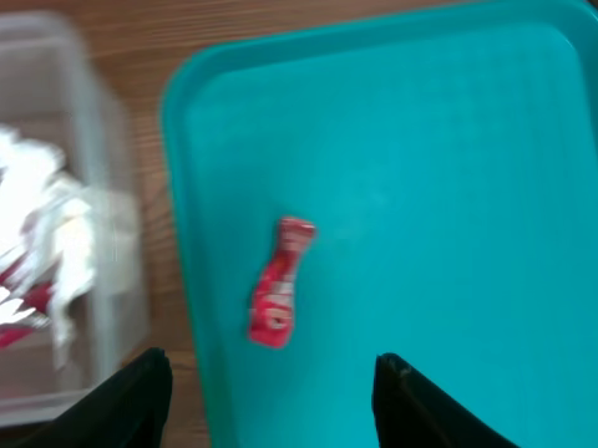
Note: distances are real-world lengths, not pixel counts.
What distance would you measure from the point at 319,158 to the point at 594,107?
0.192 metres

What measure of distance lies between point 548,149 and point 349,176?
14.0 cm

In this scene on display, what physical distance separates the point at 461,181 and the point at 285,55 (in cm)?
14.8

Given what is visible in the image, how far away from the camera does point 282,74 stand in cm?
27.9

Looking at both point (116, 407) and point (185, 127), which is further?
point (185, 127)

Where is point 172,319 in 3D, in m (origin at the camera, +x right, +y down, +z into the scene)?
(-0.087, 0.065, 0.271)

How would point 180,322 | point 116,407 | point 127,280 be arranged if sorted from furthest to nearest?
point 180,322 > point 127,280 > point 116,407

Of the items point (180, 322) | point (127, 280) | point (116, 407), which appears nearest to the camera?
point (116, 407)

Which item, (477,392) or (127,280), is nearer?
(127,280)

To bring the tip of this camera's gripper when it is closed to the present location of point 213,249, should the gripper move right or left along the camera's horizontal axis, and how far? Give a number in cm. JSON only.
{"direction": "left", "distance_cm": 5.1}

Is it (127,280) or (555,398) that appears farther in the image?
(555,398)

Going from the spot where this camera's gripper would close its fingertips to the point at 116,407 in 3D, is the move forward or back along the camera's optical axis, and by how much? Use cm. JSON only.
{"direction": "back", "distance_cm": 3.2}

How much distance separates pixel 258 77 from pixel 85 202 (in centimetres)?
14.0

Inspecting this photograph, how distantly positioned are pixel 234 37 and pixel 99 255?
0.569 feet

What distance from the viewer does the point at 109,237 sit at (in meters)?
0.241

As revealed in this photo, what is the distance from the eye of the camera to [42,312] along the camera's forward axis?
0.752 feet

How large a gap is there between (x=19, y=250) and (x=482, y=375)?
30.5 centimetres

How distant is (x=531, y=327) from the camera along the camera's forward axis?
28.5 centimetres

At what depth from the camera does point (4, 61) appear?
0.615ft

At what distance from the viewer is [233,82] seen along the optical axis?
0.907ft

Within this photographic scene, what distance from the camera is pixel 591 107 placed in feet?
0.952

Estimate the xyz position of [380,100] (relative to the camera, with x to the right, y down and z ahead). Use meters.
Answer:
(0.056, -0.085, 0.282)

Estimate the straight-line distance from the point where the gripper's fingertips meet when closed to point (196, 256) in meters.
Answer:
0.183

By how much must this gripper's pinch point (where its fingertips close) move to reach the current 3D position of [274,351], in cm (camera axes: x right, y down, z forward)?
(-1.0, 5.2, 17.8)

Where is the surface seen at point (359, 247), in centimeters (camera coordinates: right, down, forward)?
(4.0, 1.6, 27.9)

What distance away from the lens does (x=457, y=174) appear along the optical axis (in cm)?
28.5

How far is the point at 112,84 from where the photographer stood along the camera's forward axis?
0.276 meters
